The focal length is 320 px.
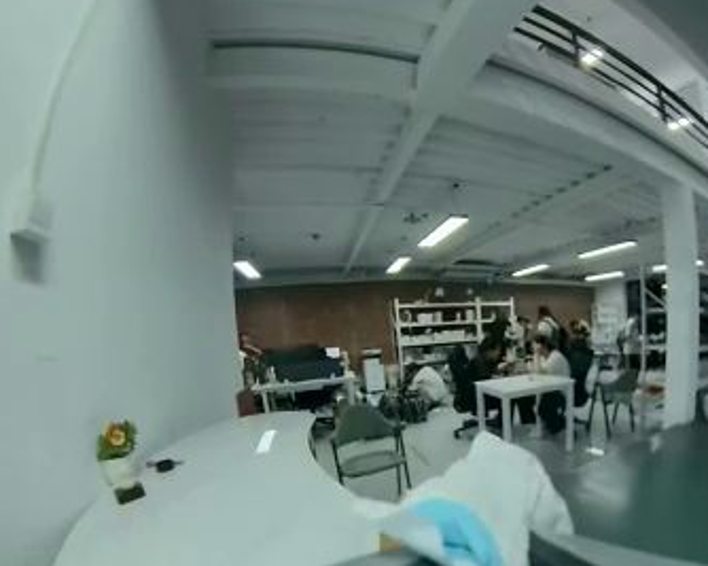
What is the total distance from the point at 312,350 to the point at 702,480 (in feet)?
14.540

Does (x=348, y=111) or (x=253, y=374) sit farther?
(x=253, y=374)

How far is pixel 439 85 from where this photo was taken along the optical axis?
1.672 metres

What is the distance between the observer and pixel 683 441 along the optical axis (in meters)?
1.399

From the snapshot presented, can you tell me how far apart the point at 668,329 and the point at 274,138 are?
3.803 m

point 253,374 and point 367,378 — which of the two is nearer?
point 253,374

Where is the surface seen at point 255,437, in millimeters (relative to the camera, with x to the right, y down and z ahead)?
(-339, 464, 977)

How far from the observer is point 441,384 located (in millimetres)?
4631

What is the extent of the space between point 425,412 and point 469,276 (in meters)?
2.537

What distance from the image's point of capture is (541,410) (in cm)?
273.8

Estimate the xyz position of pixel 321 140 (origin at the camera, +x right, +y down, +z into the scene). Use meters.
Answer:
(-0.304, -1.147, 2.740)

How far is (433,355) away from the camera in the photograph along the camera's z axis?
5.478 metres

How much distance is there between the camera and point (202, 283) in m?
1.779

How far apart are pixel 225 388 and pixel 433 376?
3.485m

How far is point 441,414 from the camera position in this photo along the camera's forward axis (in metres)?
4.200

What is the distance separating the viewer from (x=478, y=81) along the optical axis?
1.736 meters

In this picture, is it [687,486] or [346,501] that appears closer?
[346,501]

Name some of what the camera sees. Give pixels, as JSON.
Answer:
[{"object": "white desk", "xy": [193, 528]}]
